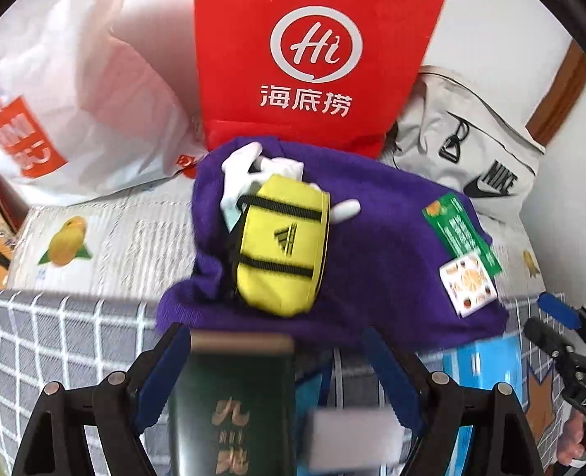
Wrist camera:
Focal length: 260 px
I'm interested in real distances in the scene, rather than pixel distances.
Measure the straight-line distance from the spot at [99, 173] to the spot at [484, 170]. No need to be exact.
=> ~0.48 metres.
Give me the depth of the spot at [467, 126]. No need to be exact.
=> ~0.26 metres.
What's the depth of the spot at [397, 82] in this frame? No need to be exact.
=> ~0.22 metres.
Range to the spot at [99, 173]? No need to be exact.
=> ~0.19 metres.
